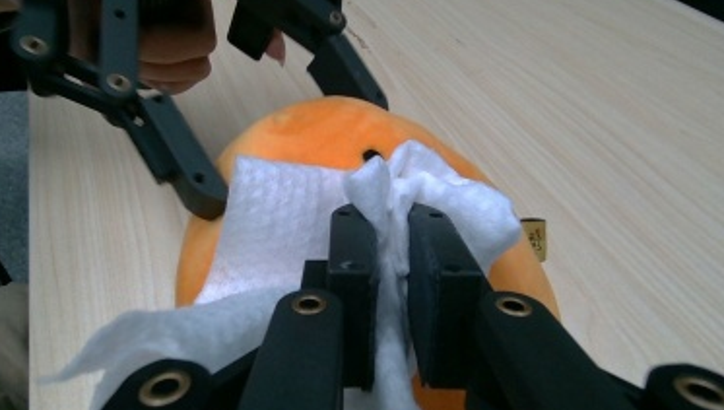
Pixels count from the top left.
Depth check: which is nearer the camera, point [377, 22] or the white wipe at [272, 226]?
The white wipe at [272, 226] is nearer the lens.
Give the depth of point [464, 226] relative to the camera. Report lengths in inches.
4.3 inches from the camera.
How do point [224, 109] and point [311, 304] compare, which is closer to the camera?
Point [311, 304] is nearer the lens.
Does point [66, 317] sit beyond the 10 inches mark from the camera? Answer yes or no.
no
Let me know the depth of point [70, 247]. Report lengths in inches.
Its depth is about 8.7 inches.
